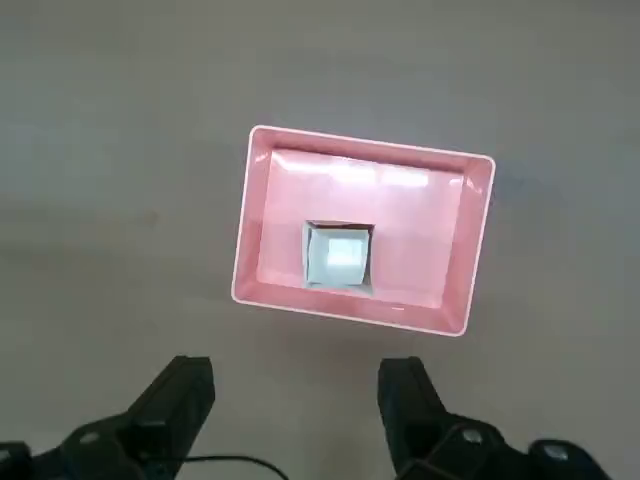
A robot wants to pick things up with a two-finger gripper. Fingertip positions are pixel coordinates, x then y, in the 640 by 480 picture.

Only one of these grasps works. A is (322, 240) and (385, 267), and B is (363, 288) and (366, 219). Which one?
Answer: B

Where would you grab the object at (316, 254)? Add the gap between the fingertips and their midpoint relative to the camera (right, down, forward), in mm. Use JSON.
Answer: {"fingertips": [[301, 252], [370, 256]], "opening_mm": 90, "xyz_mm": [17, 14, 505]}

